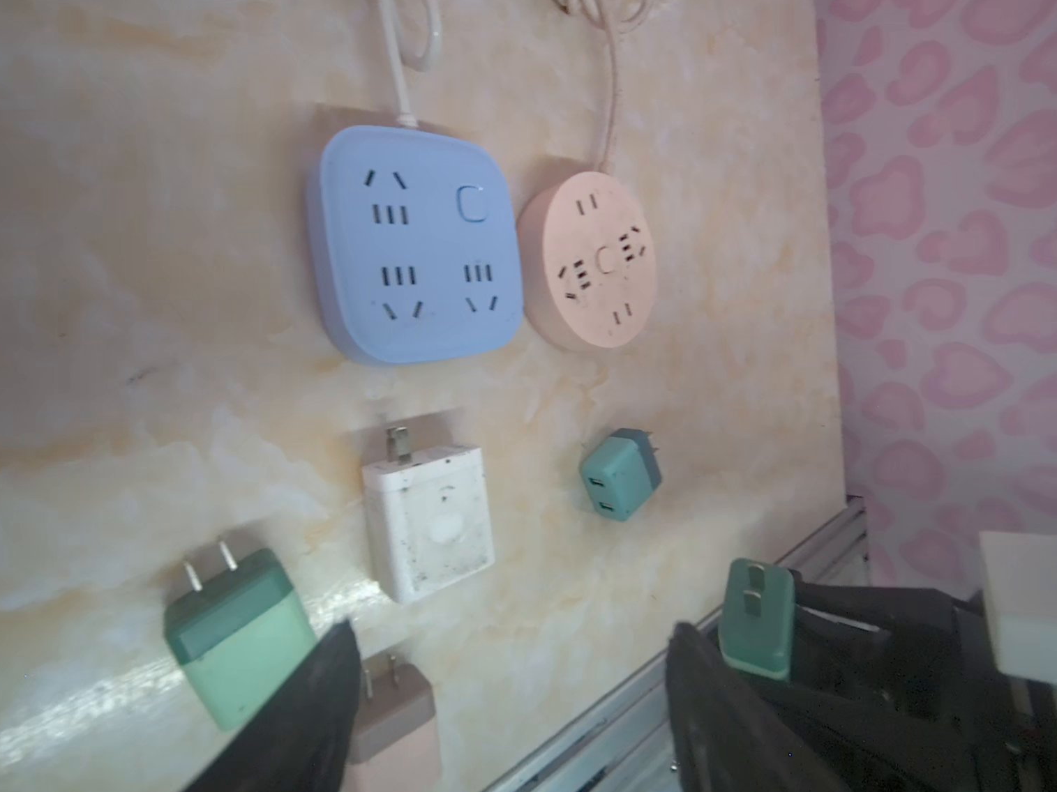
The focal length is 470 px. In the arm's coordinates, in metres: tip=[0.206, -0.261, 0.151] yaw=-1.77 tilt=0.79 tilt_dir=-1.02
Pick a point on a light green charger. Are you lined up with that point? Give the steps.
Light green charger: at (241, 637)
Spot straight below the gripper: (309, 517)
Gap right in the picture ≈ -0.030 m
Gap up in the picture ≈ -0.033 m
Picture right, in the arm's axes = (cos(yaw), sin(yaw)) = (cos(-1.77), sin(-1.77)) = (-0.198, -0.980)
Picture up, in the arm's axes = (-sin(yaw), cos(yaw)) = (0.980, -0.198)
Move = gap right * picture right + gap up * picture up = -0.030 * (-0.198, -0.980) + (-0.033) * (0.980, -0.198) = (-0.026, 0.036) m
New position = tip + move = (0.206, -0.261) + (-0.026, 0.036) = (0.180, -0.225) m
Length of the move = sqrt((-0.026)^2 + 0.036^2) = 0.044 m
Lined up (within 0.02 m)? 0.044 >= 0.02, so no
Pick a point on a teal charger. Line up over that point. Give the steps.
Teal charger: at (621, 475)
Spot straight below the gripper: (309, 517)
Gap right in the picture ≈ 0.181 m
Gap up in the picture ≈ 0.005 m
Picture right, in the arm's axes = (cos(yaw), sin(yaw)) = (cos(-1.77), sin(-1.77)) = (-0.198, -0.980)
Picture up, in the arm's axes = (-sin(yaw), cos(yaw)) = (0.980, -0.198)
Move = gap right * picture right + gap up * picture up = 0.181 * (-0.198, -0.980) + 0.005 * (0.980, -0.198) = (-0.031, -0.178) m
New position = tip + move = (0.206, -0.261) + (-0.031, -0.178) = (0.175, -0.439) m
Length of the move = sqrt((-0.031)^2 + (-0.178)^2) = 0.181 m
Lined up before moving (within 0.02 m)? 0.181 >= 0.02, so no
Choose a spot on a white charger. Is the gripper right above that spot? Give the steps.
White charger: at (426, 498)
Spot straight below the gripper: (309, 517)
Gap right in the picture ≈ 0.041 m
Gap up in the picture ≈ 0.008 m
Picture right, in the arm's axes = (cos(yaw), sin(yaw)) = (cos(-1.77), sin(-1.77)) = (-0.198, -0.980)
Picture up, in the arm's axes = (-sin(yaw), cos(yaw)) = (0.980, -0.198)
Move = gap right * picture right + gap up * picture up = 0.041 * (-0.198, -0.980) + 0.008 * (0.980, -0.198) = (0.000, -0.042) m
New position = tip + move = (0.206, -0.261) + (0.000, -0.042) = (0.206, -0.303) m
Length of the move = sqrt(0.000^2 + (-0.042)^2) = 0.042 m
Lined up (within 0.02 m)? 0.042 >= 0.02, so no
